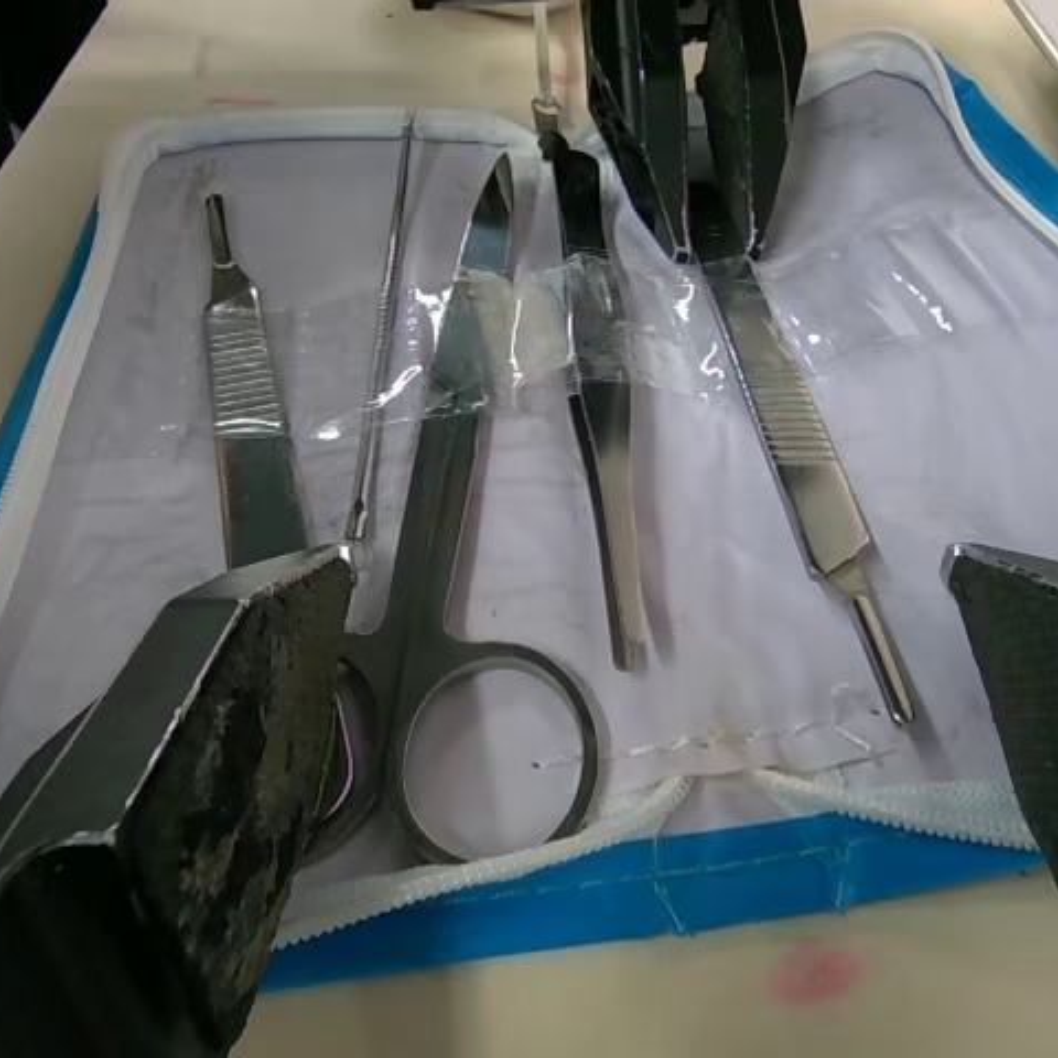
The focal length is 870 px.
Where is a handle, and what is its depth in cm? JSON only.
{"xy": [898, 688], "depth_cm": 9.4}
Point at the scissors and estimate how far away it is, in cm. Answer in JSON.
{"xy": [406, 662], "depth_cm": 9.6}
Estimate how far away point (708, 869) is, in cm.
8.5
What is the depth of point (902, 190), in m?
0.155
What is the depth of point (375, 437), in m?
0.118
